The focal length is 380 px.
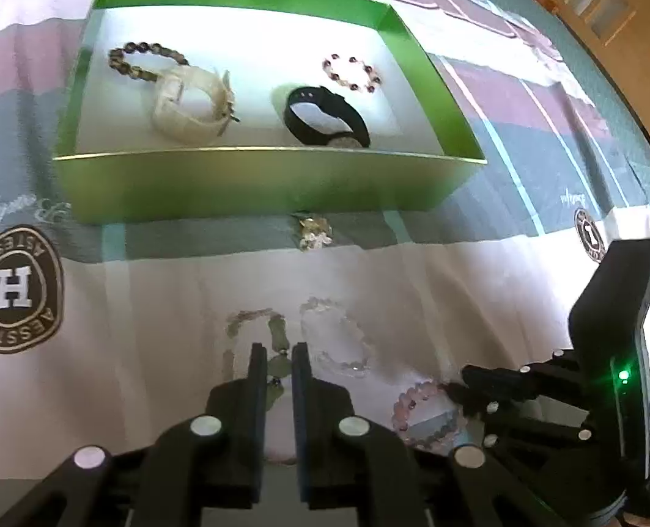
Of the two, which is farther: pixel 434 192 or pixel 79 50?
pixel 434 192

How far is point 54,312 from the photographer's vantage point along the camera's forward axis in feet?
0.56

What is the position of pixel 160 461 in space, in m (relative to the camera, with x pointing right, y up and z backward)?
(-0.030, -0.038, -0.059)

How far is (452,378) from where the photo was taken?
25.4 centimetres

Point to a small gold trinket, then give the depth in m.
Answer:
(313, 231), 0.249 m

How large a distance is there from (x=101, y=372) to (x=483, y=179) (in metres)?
0.37

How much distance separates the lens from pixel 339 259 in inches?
10.08

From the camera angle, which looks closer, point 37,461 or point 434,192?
point 37,461

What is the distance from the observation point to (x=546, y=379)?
0.638ft

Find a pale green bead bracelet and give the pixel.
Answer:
(275, 338)

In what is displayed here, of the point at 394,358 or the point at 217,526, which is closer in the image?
the point at 217,526

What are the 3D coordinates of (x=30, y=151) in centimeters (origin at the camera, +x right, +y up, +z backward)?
(-20.4, 8.1, -19.7)

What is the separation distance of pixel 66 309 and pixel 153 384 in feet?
0.22

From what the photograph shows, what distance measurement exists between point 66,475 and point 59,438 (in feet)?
0.47

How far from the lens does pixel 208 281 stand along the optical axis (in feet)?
0.71

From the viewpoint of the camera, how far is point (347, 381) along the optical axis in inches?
8.86

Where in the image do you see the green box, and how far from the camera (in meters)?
[265,175], 0.203 meters

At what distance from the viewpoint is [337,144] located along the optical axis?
0.27 m

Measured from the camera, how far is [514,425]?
16.9 centimetres

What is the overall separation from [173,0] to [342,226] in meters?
0.24
